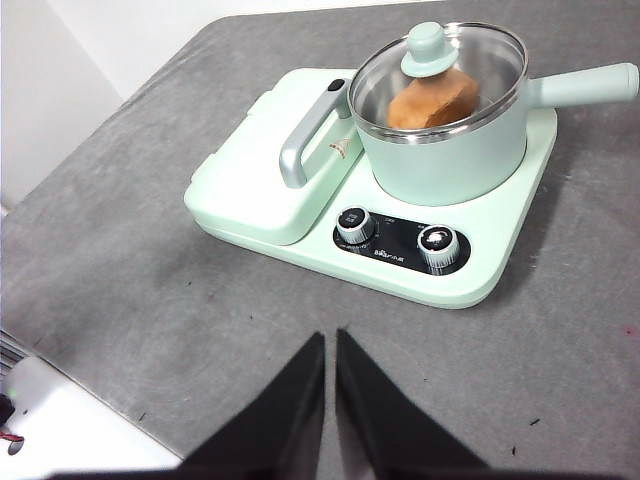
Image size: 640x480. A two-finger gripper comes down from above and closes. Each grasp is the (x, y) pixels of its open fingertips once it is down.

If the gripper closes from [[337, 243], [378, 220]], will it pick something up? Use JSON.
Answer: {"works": true}

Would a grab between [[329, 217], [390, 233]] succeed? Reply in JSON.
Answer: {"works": true}

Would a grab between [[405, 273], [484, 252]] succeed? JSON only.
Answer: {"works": false, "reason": "slips"}

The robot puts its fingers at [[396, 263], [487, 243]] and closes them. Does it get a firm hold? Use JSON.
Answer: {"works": true}

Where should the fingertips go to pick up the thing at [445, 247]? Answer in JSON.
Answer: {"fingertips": [[409, 256], [471, 243]]}

